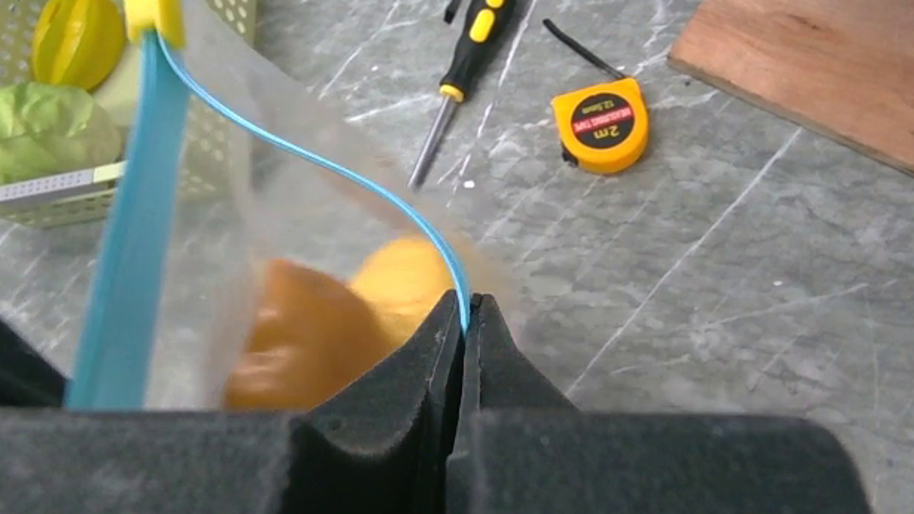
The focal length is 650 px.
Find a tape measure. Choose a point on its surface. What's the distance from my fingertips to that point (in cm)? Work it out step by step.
Where the fingertips would meet: at (468, 305), depth ≈ 14.9 cm
Tape measure: at (598, 112), depth ≈ 41.0 cm
Forward = object depth - fingertip depth = 41.0 - 14.9 = 26.1 cm
Right of the fingertips ≈ 7.2 cm
Down from the fingertips ≈ -9.0 cm
Straight-line distance = √(forward² + right² + down²) = √(26.1² + 7.2² + (-9.0)²) = 28.5 cm
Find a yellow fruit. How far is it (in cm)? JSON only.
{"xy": [80, 40], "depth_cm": 51.9}
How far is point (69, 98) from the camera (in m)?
0.456
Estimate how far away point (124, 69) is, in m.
0.547
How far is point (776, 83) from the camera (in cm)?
39.7
